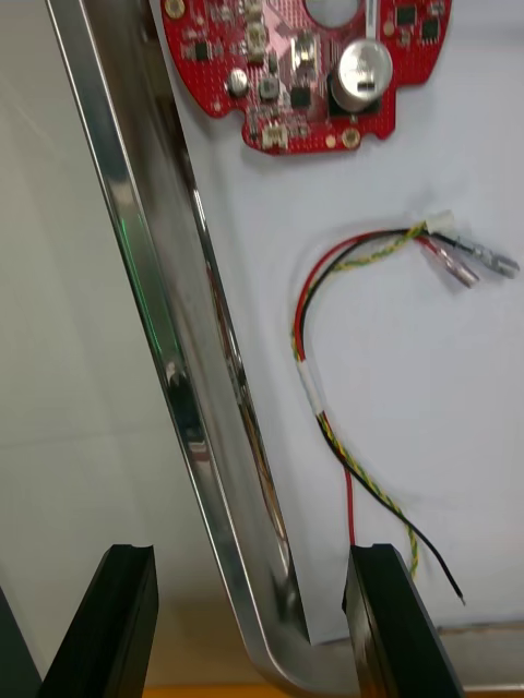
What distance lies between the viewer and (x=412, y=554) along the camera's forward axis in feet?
0.63

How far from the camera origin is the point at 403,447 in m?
0.18

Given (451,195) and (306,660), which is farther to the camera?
(306,660)

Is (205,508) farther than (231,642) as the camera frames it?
No

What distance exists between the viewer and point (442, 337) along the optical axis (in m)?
0.16

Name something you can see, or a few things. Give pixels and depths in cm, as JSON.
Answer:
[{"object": "table", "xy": [66, 328], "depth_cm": 18.7}, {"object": "tray", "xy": [164, 328], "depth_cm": 14.7}, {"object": "circuit board", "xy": [296, 76], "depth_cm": 13.8}]

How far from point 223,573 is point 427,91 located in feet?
0.63

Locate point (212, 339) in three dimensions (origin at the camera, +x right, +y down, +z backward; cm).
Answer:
(-1.5, -0.3, -16.3)

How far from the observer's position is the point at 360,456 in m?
0.18

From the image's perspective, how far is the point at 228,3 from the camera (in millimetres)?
132

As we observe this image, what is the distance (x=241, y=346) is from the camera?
177 millimetres

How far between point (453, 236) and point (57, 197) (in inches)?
6.01

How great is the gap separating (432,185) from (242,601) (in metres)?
0.18

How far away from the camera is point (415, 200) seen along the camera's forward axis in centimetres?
15.2

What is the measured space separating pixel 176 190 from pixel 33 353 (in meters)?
0.10

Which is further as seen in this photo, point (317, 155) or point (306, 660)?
point (306, 660)

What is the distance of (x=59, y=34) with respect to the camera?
126 millimetres

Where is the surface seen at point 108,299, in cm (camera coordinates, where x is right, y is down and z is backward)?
(-6.0, -2.1, -18.1)
